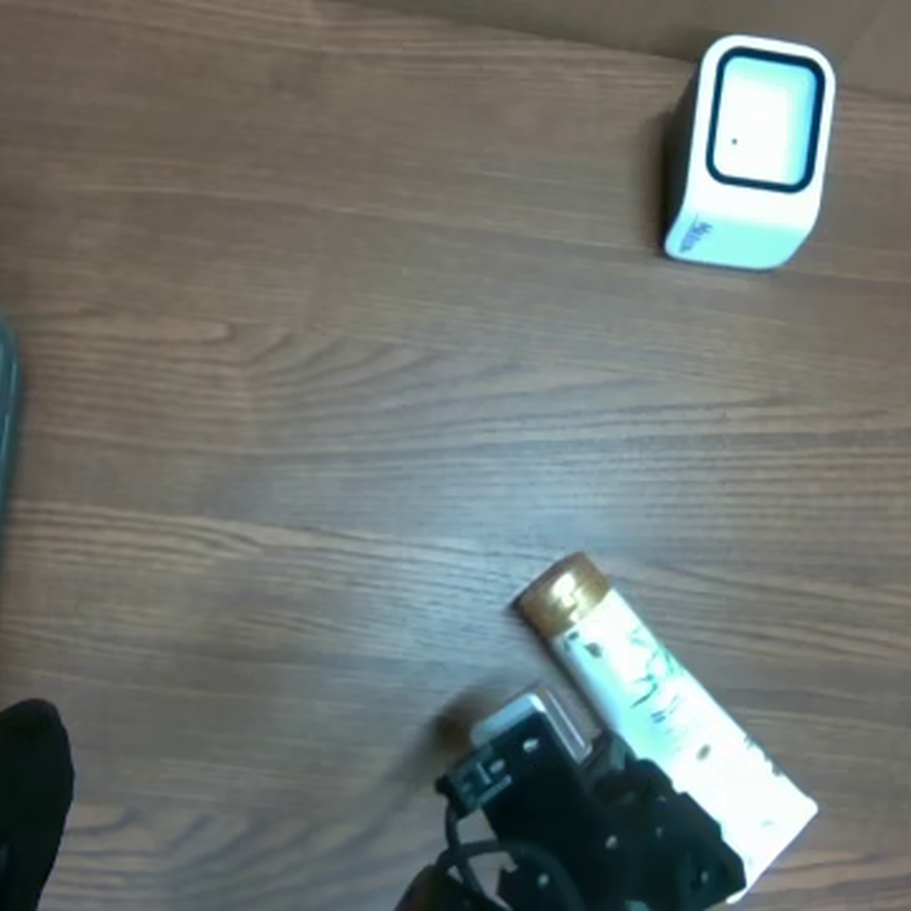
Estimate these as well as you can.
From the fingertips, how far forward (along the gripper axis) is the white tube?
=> 10.4 inches
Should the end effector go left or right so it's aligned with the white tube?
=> Right
